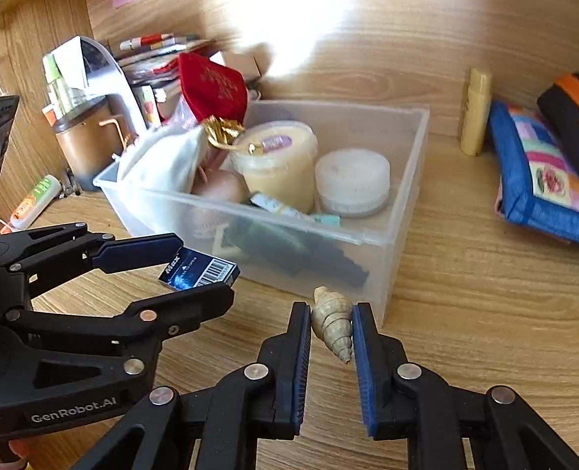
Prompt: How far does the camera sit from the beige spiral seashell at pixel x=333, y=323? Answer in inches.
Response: 4.5 in

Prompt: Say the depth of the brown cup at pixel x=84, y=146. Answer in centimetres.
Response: 32.9 cm

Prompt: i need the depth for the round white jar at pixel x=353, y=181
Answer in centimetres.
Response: 24.0 cm

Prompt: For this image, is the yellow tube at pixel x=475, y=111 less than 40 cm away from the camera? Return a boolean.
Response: True

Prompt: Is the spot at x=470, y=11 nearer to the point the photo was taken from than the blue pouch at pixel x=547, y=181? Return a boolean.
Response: False

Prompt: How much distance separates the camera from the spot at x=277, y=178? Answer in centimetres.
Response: 22.1 cm

